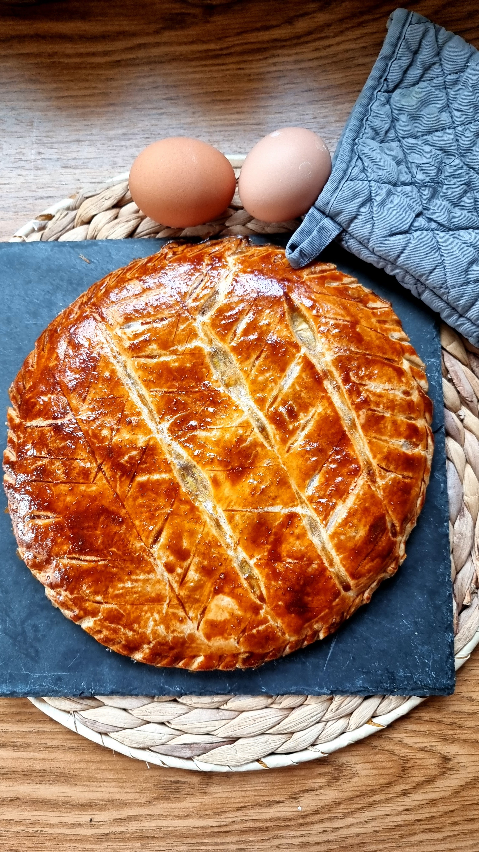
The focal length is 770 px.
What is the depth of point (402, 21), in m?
0.427
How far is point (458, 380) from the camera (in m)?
0.436
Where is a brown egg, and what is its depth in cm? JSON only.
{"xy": [181, 182], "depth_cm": 41.3}
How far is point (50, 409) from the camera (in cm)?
40.7
